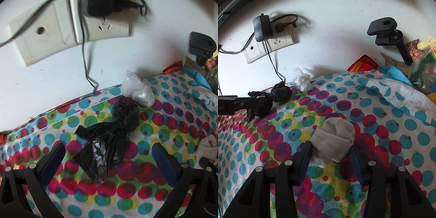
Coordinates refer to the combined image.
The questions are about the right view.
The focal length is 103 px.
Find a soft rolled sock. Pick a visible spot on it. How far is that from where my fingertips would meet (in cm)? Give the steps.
Where the fingertips would meet: at (330, 144), depth ≈ 12.9 cm
Soft rolled sock: at (333, 142), depth ≈ 9.9 cm
Forward = object depth - fingertip depth = 9.9 - 12.9 = -3.0 cm
Right of the fingertips ≈ 0.3 cm
Down from the fingertips ≈ -1.0 cm
Total distance = √(forward² + right² + down²) = √((-3.0)² + 0.3² + (-1.0)²) = 3.2 cm
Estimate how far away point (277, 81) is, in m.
0.291
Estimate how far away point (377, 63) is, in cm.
26.3
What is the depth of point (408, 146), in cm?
11.3
